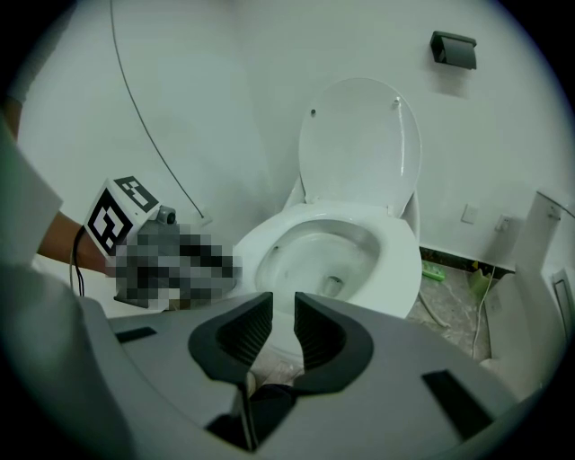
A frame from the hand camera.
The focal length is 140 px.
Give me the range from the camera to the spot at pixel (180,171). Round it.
55 cm
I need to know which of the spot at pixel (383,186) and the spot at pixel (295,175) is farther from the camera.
the spot at pixel (295,175)
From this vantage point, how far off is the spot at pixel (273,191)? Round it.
107 cm
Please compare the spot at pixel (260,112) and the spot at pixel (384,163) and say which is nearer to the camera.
the spot at pixel (384,163)
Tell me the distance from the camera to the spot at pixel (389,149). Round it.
29 cm
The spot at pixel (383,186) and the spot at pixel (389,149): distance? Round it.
11 cm
